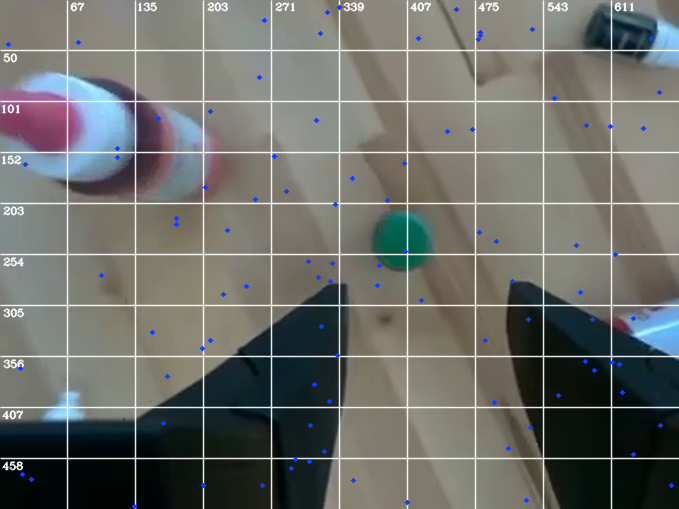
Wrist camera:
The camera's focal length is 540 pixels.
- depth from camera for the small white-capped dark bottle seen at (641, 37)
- 21.8 cm
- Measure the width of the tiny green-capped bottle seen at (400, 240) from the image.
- 2.0 cm
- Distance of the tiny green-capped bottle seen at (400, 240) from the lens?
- 17.5 cm
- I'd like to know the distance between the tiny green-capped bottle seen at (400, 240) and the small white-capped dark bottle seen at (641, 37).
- 13.5 cm
